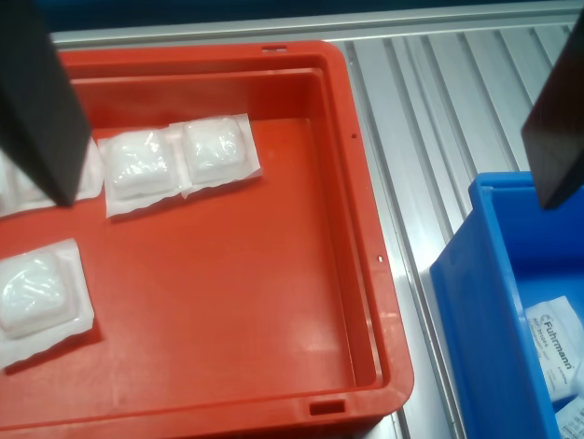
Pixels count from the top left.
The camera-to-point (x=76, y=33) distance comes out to 564 millimeters.
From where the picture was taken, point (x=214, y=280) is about 452 millimeters away.
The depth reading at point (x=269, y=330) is 437 millimeters.
